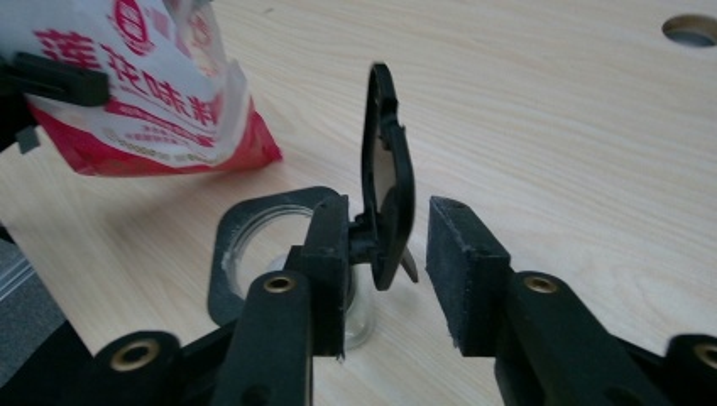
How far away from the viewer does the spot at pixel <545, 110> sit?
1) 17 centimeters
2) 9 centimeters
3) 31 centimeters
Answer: 3
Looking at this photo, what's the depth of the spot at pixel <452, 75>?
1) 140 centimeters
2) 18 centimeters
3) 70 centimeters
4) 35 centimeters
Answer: 4
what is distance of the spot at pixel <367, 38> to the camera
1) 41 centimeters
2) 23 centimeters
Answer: 1
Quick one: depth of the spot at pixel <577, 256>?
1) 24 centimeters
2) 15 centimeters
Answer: 1
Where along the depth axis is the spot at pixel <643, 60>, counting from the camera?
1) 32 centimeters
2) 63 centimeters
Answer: 1
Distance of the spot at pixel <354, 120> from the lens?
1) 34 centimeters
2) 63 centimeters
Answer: 1
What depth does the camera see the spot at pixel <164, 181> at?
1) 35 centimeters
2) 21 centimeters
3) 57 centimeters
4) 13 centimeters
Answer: 1
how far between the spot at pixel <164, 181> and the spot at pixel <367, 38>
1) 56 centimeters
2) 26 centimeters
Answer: 2
